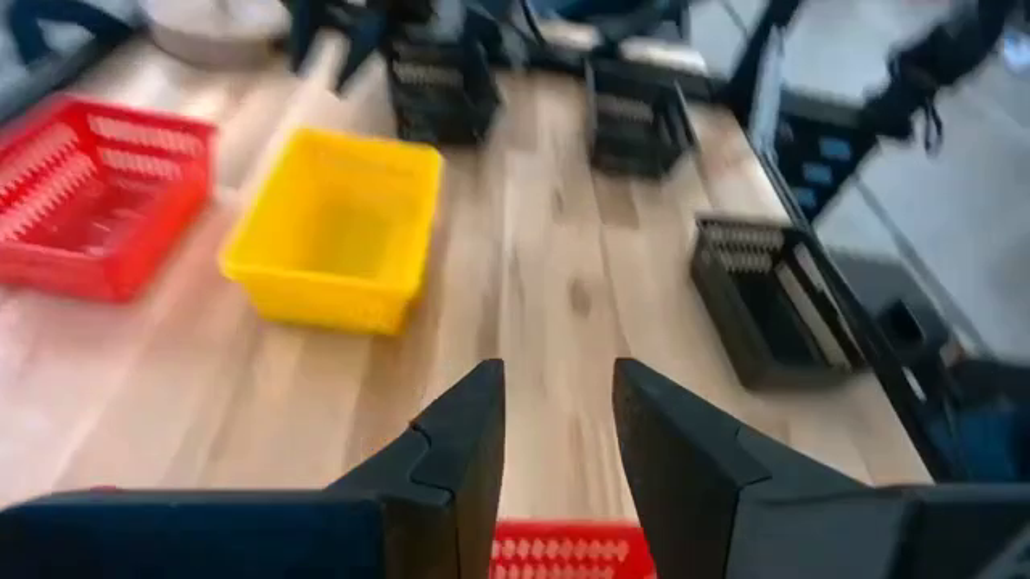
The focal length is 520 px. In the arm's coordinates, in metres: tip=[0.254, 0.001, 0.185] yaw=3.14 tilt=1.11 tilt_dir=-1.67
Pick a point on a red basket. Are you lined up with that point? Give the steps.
Red basket: at (105, 166)
Going straight down, the gripper lands: below the image
Gap right in the image ~ -0.295 m
Gap up in the image ~ 0.280 m
Image right, in the arm's axes = (cos(yaw), sin(yaw)) = (cos(3.14), sin(3.14)) = (-1.000, 0.002)
Image up, in the arm's axes = (-sin(yaw), cos(yaw)) = (-0.002, -1.000)
Move = gap right * image right + gap up * image up = -0.295 * (-1.000, 0.002) + 0.280 * (-0.002, -1.000) = (0.294, -0.281) m
New position = tip + move = (0.254, 0.001) + (0.294, -0.281) = (0.548, -0.280) m
Length of the move = sqrt(0.294**2 + (-0.281)**2) = 0.407 m
Lined up (within 0.02 m)? 0.407 >= 0.02, so no
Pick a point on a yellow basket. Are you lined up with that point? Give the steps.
Yellow basket: at (324, 256)
Going straight down, the gripper lands: below the image
Gap right in the image ~ -0.121 m
Gap up in the image ~ 0.231 m
Image right, in the arm's axes = (cos(yaw), sin(yaw)) = (cos(3.14), sin(3.14)) = (-1.000, 0.002)
Image up, in the arm's axes = (-sin(yaw), cos(yaw)) = (-0.002, -1.000)
Move = gap right * image right + gap up * image up = -0.121 * (-1.000, 0.002) + 0.231 * (-0.002, -1.000) = (0.121, -0.231) m
New position = tip + move = (0.254, 0.001) + (0.121, -0.231) = (0.375, -0.230) m
Length of the move = sqrt(0.121**2 + (-0.231)**2) = 0.261 m
Lined up (within 0.02 m)? 0.261 >= 0.02, so no
